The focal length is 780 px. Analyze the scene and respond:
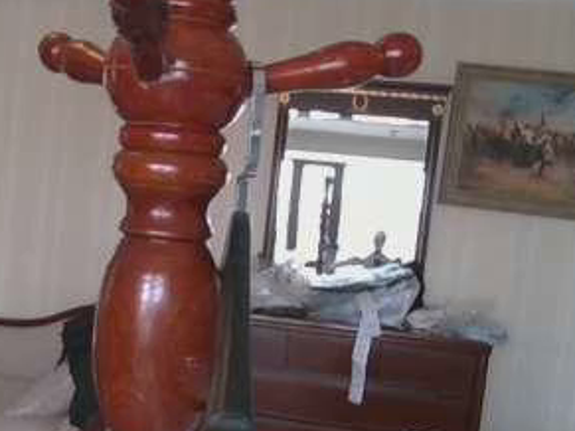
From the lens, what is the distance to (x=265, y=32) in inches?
141.87

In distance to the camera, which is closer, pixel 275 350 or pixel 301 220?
pixel 275 350

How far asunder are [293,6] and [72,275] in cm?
161.0

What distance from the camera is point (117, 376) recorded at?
1.529ft

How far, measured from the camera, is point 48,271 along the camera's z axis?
11.966ft

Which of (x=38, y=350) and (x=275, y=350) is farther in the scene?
(x=38, y=350)

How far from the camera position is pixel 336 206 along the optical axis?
11.587 feet

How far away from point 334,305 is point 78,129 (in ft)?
4.919

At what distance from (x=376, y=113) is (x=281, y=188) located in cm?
52.6

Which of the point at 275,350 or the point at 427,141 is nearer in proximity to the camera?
the point at 275,350

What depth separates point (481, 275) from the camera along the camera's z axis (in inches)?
139.50

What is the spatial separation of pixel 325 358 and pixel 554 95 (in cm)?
152.1

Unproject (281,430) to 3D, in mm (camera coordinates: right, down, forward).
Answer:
(-24, 859, 3086)

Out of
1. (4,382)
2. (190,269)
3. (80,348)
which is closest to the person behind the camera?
(190,269)

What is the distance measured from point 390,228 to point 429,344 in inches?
25.53

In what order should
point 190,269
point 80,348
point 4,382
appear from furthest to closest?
point 4,382
point 80,348
point 190,269

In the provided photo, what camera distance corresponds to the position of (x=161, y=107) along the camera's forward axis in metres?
0.455

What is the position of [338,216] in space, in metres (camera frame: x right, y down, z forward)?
(0.222, 0.008, 3.530)

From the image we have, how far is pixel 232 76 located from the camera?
472 millimetres

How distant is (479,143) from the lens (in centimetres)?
353.1

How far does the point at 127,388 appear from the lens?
18.31 inches

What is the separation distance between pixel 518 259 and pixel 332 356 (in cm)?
101.4

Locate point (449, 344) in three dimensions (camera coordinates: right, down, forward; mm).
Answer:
(616, 500, 3051)
